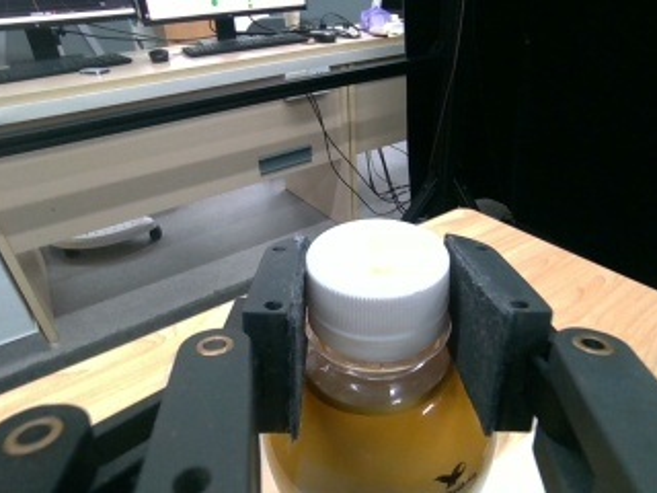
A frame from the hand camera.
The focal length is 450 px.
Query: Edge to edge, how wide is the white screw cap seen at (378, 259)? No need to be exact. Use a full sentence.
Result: The real width of the white screw cap seen at (378, 259) is roughly 27 mm.
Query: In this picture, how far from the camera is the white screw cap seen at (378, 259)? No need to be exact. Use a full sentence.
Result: The picture puts the white screw cap seen at (378, 259) at a depth of 91 mm.
